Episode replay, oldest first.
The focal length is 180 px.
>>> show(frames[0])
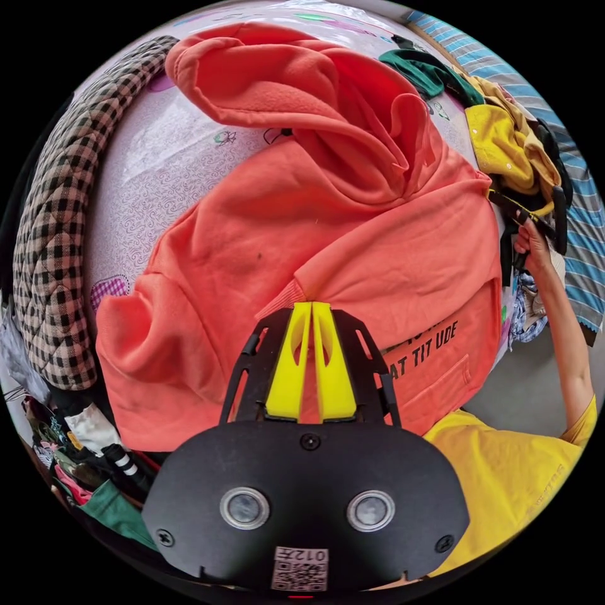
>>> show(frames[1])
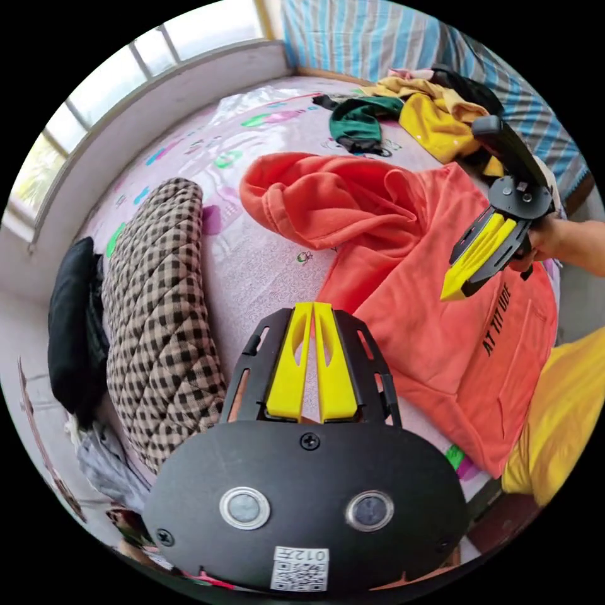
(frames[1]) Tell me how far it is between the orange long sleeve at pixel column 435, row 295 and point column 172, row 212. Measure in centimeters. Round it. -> 44
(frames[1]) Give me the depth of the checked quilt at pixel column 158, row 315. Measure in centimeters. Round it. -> 18
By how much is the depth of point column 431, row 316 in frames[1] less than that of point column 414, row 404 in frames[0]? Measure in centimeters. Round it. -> 6
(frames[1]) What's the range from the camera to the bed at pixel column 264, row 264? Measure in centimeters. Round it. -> 28
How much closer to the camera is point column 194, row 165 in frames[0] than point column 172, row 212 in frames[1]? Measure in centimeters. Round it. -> 10
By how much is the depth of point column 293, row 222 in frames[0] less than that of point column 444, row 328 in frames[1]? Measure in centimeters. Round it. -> 6
